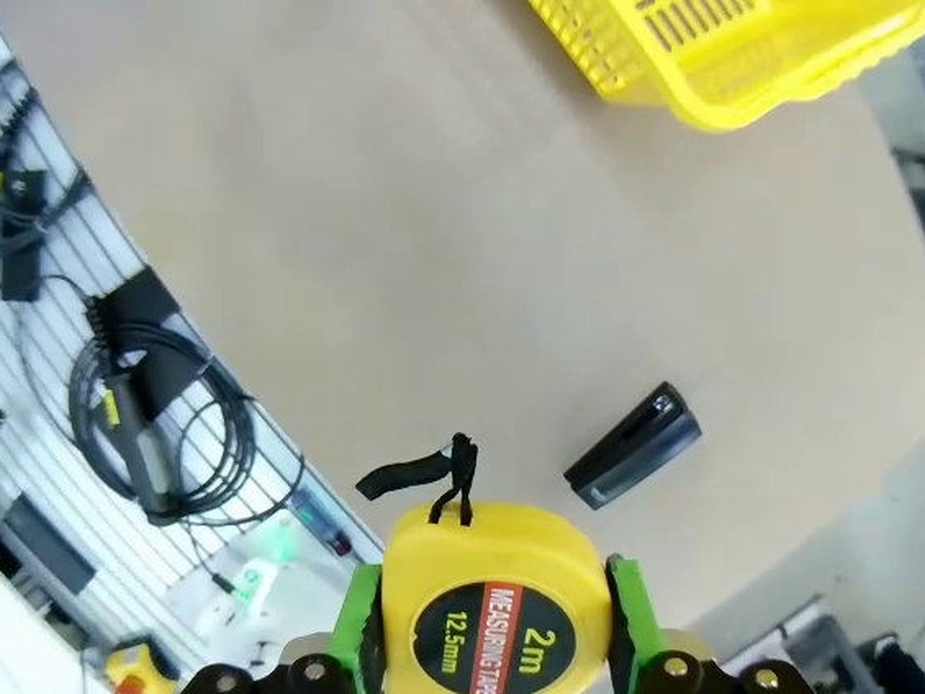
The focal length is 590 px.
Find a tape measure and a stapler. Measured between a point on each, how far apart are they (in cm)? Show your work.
Tape measure: pixel (491, 611), depth ~ 12.0 cm
Stapler: pixel (634, 447), depth ~ 45.0 cm
Difference in the image plane ~ 11.3 cm
Depth difference = 45.0 - 12.0 = 33.0 cm
Straight-line distance = sqrt(difference in the image plane**2 + depth difference**2) = sqrt(11.3**2 + 33.0**2) = 34.9 cm
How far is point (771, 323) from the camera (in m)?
0.475
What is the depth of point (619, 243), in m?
0.442
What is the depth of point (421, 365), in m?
0.458
